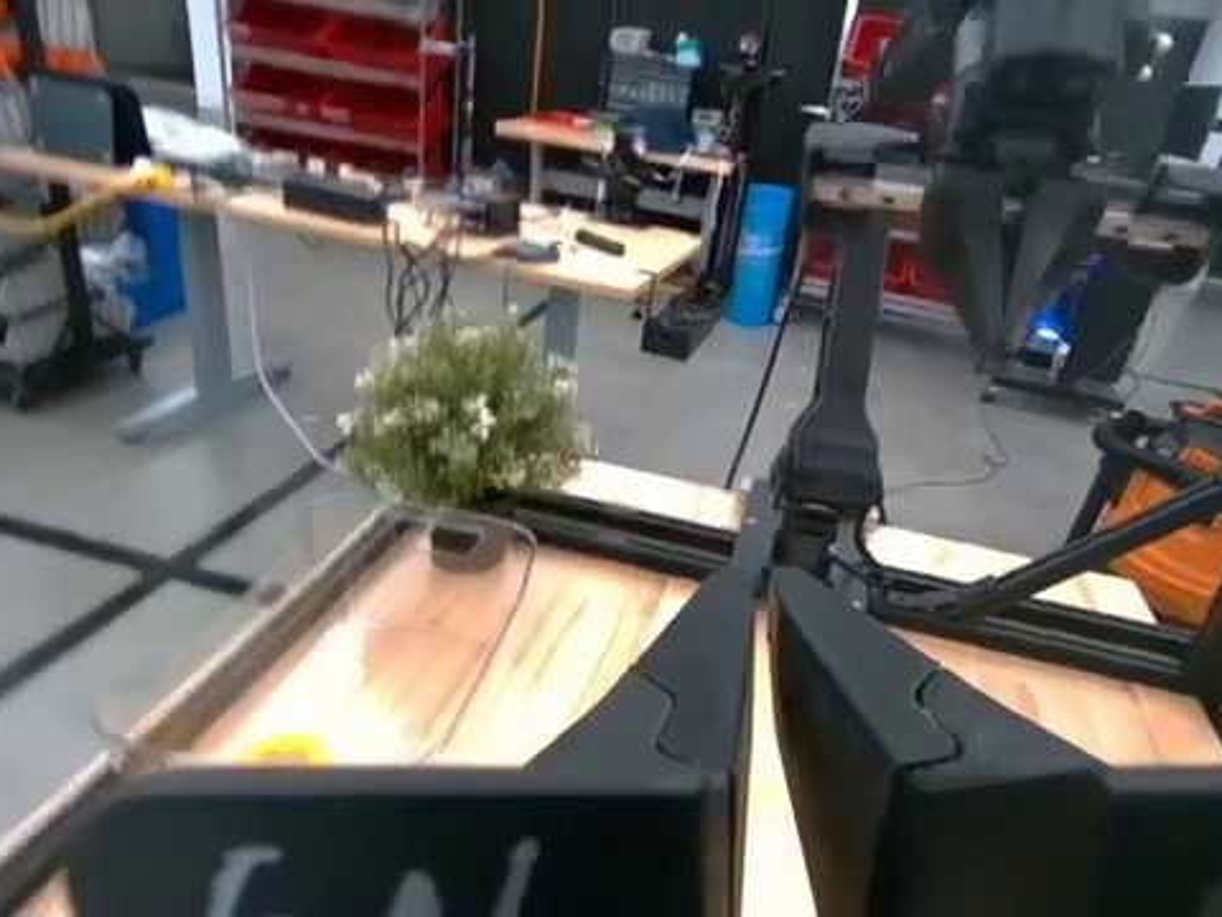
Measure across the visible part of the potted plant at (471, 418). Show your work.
Physical size ≈ 16.6 cm
Endpoints: (396, 501), (537, 346)
Size in the image = √((537 − 396)² + (501 − 346)²) = 210 px
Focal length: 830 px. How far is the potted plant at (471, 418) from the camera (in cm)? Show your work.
Depth = focal length × physical size / size in the image = 830 × 16.6 / 210 = 65.6 cm
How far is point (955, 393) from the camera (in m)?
3.89
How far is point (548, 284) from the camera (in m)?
1.92
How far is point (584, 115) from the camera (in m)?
4.58
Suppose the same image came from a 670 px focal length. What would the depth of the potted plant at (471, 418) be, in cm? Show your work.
Depth = focal length × physical size / size in the image = 670 × 16.6 / 210 = 53.0 cm
